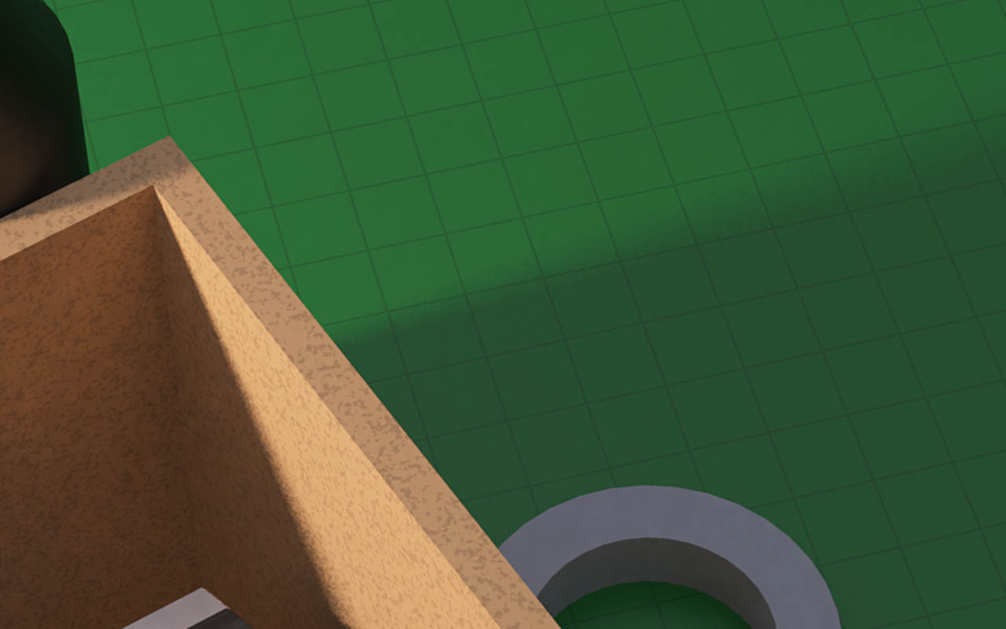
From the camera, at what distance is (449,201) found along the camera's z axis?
1312 millimetres

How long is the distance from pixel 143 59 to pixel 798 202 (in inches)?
9.08

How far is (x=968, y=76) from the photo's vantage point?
4.411ft

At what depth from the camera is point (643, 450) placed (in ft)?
4.103

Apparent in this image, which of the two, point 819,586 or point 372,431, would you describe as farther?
point 819,586

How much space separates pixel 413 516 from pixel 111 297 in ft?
0.436

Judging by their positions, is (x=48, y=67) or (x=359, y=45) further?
(x=359, y=45)

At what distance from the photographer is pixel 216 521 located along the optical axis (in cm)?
113.5

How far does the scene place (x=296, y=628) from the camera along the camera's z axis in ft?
3.650

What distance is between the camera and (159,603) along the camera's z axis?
117.8 centimetres

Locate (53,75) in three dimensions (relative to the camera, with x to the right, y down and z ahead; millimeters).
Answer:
(-117, -63, 1030)

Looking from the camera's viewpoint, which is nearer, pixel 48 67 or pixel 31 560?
pixel 48 67

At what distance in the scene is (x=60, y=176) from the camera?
1.042 meters

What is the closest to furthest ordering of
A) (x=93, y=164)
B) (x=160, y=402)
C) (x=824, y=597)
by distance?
(x=160, y=402) → (x=824, y=597) → (x=93, y=164)

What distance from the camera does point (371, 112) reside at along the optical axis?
4.384 feet

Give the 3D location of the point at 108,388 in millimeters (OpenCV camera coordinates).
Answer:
(-109, 20, 1086)

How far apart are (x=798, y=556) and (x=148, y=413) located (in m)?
0.215

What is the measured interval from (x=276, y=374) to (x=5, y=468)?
10.8 cm

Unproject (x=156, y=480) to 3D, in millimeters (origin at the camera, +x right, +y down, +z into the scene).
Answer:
(-100, 47, 1131)

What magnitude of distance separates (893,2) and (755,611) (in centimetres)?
26.4

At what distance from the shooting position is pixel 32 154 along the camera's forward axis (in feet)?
3.356

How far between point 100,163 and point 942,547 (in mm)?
314

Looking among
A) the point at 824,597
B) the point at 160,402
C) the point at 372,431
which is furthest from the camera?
the point at 824,597
